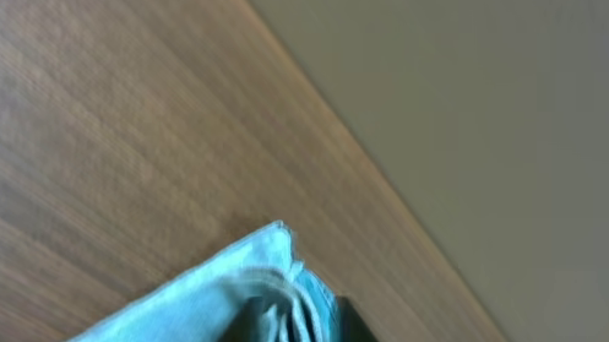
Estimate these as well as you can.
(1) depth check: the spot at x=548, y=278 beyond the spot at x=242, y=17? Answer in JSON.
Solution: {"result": true}
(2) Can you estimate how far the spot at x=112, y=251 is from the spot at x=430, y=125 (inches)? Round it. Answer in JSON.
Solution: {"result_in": 10}
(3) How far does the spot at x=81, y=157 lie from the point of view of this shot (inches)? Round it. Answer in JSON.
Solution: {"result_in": 8}
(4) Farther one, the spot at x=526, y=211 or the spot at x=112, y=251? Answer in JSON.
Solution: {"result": "spot at x=526, y=211"}
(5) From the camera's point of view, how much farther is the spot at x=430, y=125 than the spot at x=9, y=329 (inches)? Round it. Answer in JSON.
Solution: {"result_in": 7}
